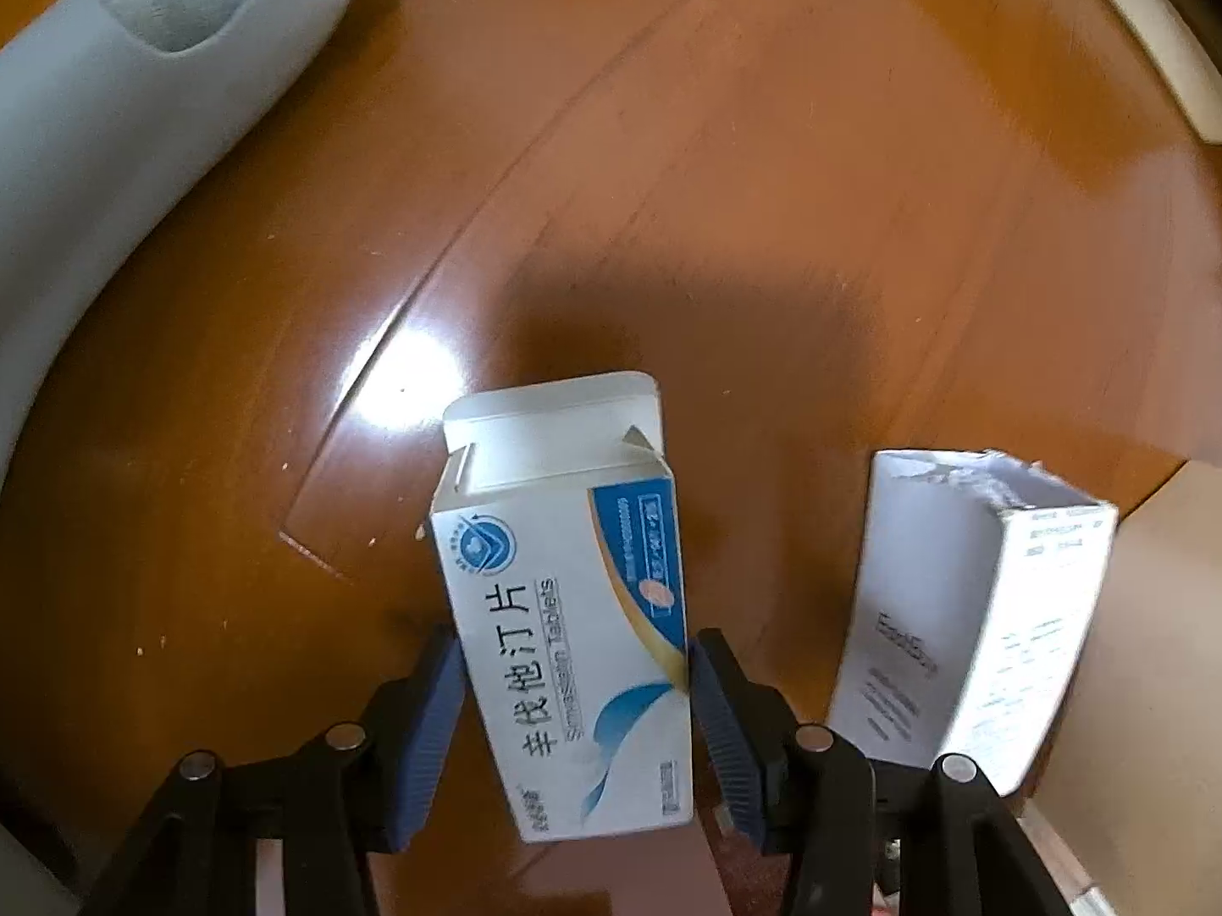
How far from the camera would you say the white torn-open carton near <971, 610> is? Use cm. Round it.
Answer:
Around 10 centimetres
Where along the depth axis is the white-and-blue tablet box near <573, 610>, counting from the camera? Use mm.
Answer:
Around 99 millimetres
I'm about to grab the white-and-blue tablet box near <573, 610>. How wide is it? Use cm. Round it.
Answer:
Around 5 centimetres
